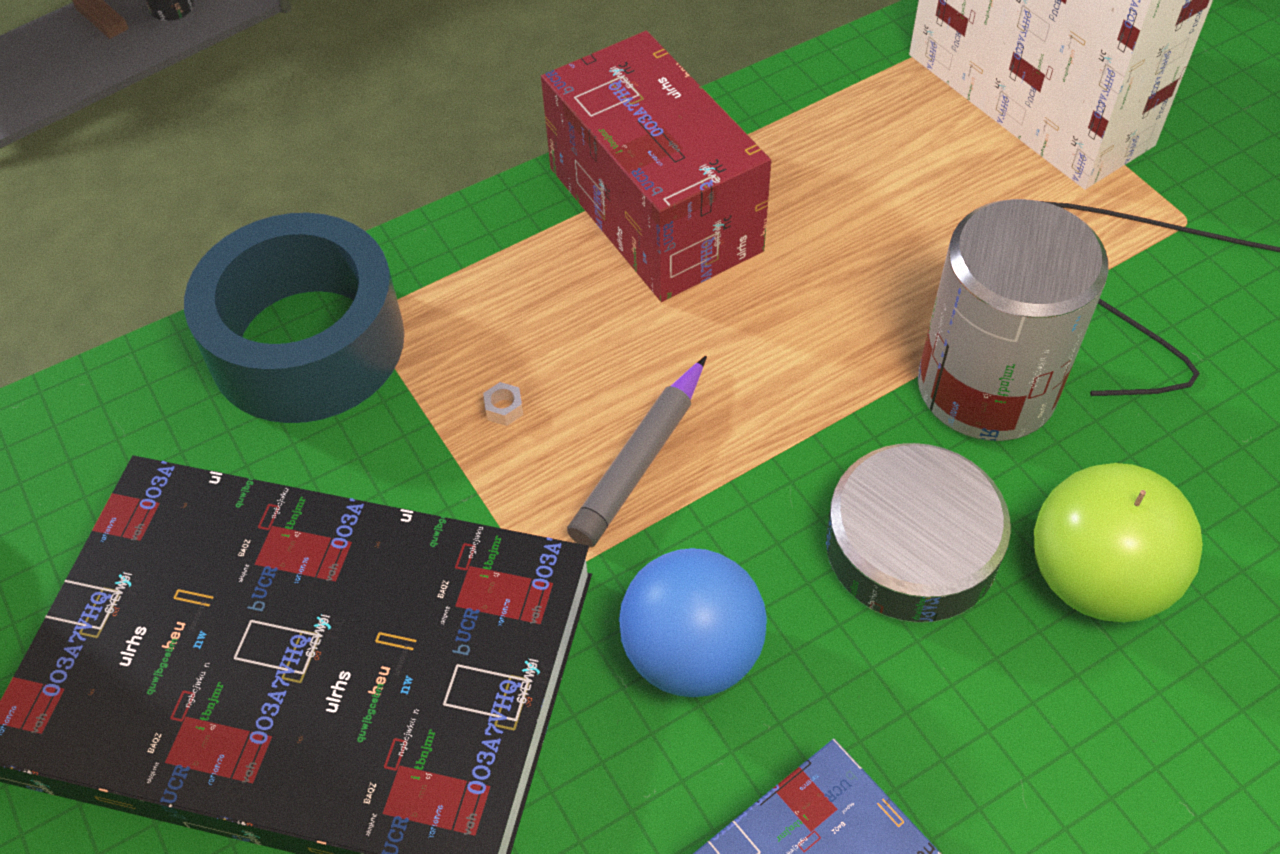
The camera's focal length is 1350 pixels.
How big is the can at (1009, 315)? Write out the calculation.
Real span ~ 12.5 cm
Endpoints: (969, 436), (1047, 203)
Apparent span = sqrt((1047 - 969)**2 + (436 - 203)**2) = 246 px
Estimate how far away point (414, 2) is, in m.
2.32
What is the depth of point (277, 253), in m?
0.74
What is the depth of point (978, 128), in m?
0.84
